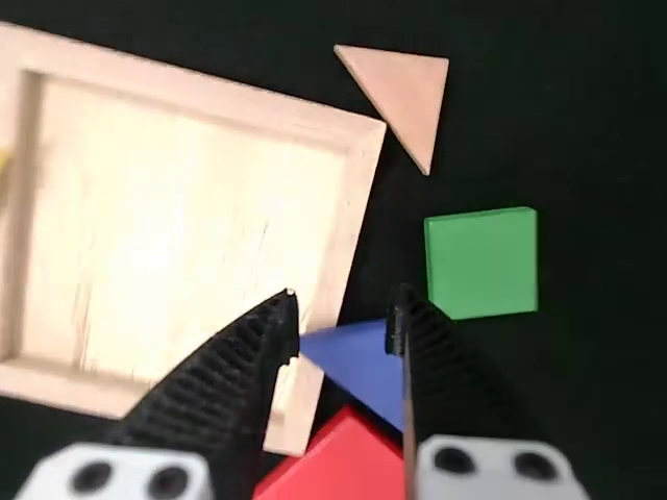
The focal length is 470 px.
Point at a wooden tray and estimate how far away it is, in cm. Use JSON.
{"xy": [172, 195], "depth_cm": 15.9}
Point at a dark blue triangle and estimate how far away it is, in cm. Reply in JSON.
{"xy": [348, 351], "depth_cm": 15.8}
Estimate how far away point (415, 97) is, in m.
0.151
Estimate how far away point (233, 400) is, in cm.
9.1
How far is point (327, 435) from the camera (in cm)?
17.7
